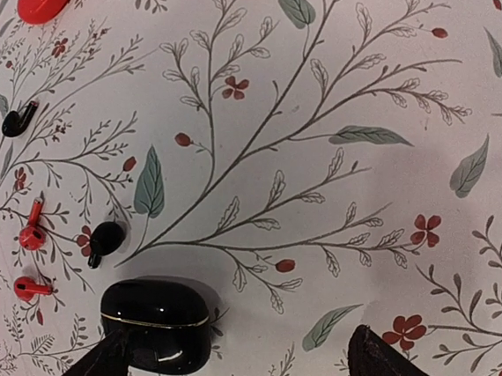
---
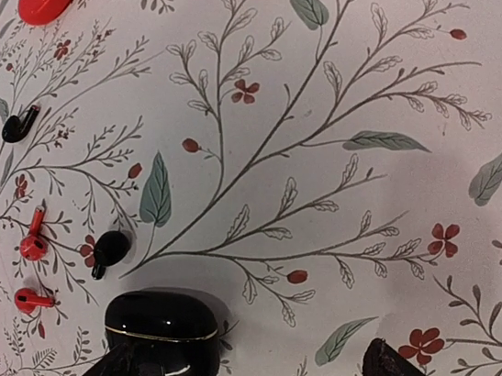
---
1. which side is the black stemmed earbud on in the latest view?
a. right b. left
b. left
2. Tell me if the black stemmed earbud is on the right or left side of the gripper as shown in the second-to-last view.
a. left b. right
a. left
